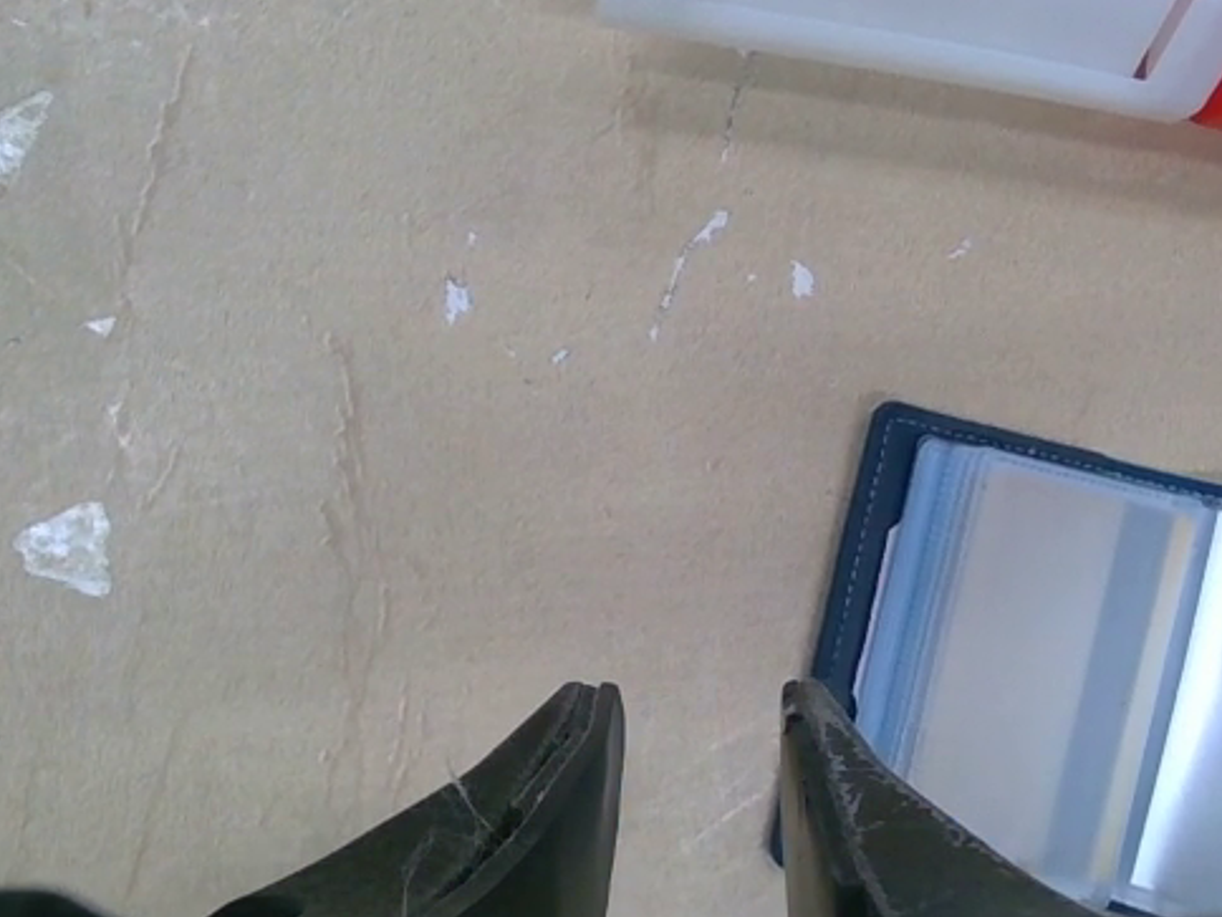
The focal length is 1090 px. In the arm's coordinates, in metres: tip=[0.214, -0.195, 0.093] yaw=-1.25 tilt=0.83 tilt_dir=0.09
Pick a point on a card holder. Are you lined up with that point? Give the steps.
Card holder: at (1180, 670)
Going straight down, the gripper lands at: (619, 629)
Gap right in the image ≈ 0.127 m
Gap up in the image ≈ -0.011 m
Image right, in the arm's axes = (cos(yaw), sin(yaw)) = (cos(-1.25), sin(-1.25)) = (0.315, -0.949)
Image up, in the arm's axes = (-sin(yaw), cos(yaw)) = (0.949, 0.315)
Move = gap right × image right + gap up × image up = 0.127 × (0.315, -0.949) + (-0.011) × (0.949, 0.315) = (0.030, -0.124) m
New position = tip + move = (0.214, -0.195) + (0.030, -0.124) = (0.244, -0.319) m
Distance to move = √(0.030² + (-0.124)²) = 0.128 m
Lined up (within 0.02 m)? 0.128 ≥ 0.02, so no
